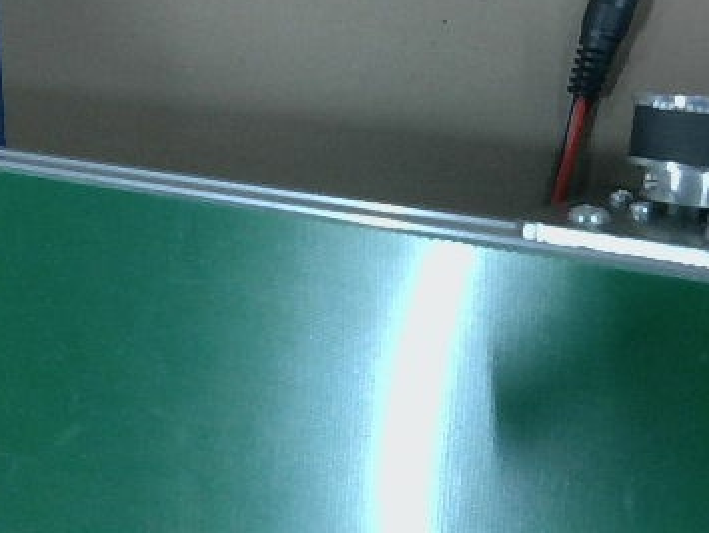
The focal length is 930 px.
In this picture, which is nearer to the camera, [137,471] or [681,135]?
[681,135]

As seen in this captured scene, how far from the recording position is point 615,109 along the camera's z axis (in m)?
0.22

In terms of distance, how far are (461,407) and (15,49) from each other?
8.22 inches

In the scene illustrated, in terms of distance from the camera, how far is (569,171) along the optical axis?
0.22 metres

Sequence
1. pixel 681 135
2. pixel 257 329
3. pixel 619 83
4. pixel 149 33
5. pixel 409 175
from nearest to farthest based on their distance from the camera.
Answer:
1. pixel 681 135
2. pixel 257 329
3. pixel 619 83
4. pixel 409 175
5. pixel 149 33

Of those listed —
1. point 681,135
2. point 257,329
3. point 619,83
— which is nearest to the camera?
point 681,135

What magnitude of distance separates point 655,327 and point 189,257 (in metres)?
0.10

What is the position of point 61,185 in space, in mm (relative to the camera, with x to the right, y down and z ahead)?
(-65, -18, 215)

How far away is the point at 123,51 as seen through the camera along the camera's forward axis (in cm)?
28.8

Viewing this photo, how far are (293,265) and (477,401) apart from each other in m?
0.05

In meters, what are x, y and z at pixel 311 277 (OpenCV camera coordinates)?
(-0.008, 0.002, 0.187)

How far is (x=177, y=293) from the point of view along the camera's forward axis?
0.20m

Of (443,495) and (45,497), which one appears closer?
(443,495)

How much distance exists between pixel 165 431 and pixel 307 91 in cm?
10.1

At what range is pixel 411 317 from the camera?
6.96 inches

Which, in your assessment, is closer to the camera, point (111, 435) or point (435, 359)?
point (435, 359)

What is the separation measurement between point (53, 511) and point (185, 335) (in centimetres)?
6.2

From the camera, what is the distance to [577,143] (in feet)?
0.72

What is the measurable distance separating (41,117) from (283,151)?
9.1cm

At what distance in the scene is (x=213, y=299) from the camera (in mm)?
200

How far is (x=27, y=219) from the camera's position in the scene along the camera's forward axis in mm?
222

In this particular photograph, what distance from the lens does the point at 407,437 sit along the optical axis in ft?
0.60

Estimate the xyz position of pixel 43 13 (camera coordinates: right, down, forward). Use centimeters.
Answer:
(-9.7, -8.0, 30.1)
